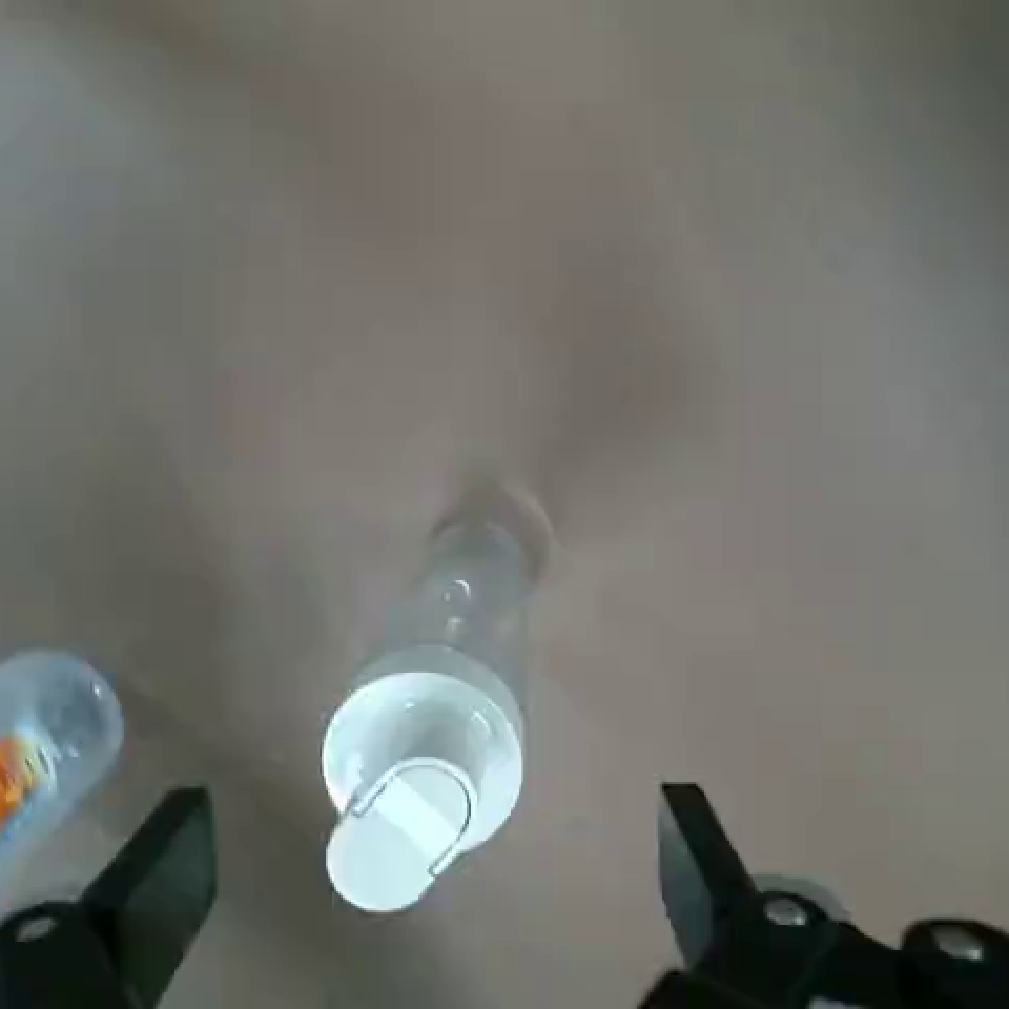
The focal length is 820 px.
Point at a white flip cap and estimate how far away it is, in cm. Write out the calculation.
Position in the image: (398, 835)
Opposite edges: (345, 898), (457, 767)
Size in the image = √((457 − 345)² + (898 − 767)²) = 172 px
True size ≈ 4.5 cm
Depth = focal length × true size ÷ size in the image = 820 × 4.5 ÷ 172 = 21.5 cm
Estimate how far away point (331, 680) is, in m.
0.476
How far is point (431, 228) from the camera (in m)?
0.425
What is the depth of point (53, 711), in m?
0.429
